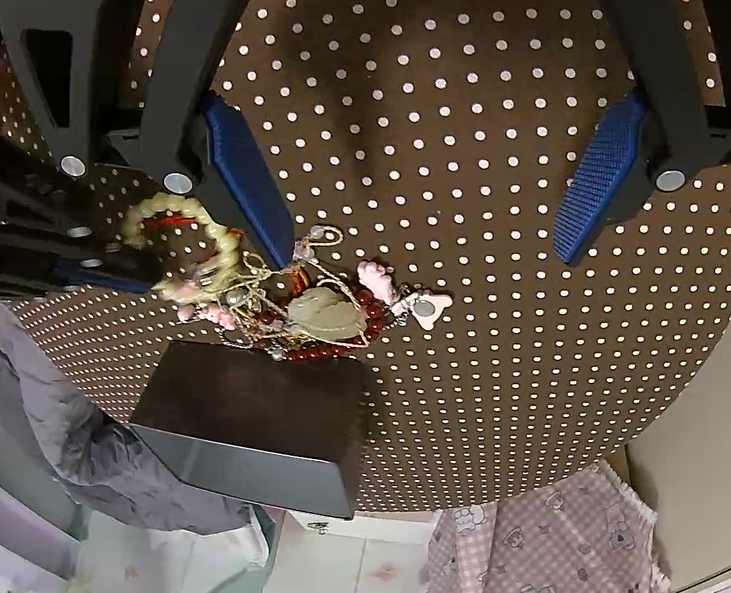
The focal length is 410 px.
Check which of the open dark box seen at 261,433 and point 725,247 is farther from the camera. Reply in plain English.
Of the open dark box seen at 261,433 and point 725,247, the one farther from the camera is the open dark box seen at 261,433.
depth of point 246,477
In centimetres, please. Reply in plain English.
Judging by eye, point 246,477 is 26.8 centimeters from the camera.
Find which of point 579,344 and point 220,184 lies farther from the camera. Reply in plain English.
Of point 579,344 and point 220,184, the one with the larger depth is point 579,344.
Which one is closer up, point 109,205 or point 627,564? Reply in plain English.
From the camera's viewpoint, the closer of point 109,205 and point 627,564 is point 109,205.
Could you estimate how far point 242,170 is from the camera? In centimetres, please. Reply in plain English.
The depth at point 242,170 is 8.1 centimeters.
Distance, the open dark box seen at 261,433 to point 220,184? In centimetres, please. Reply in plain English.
The Euclidean distance from the open dark box seen at 261,433 to point 220,184 measures 15.6 centimeters.
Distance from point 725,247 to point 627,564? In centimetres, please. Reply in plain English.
A straight line from point 627,564 to point 725,247 would be 92.1 centimeters long.
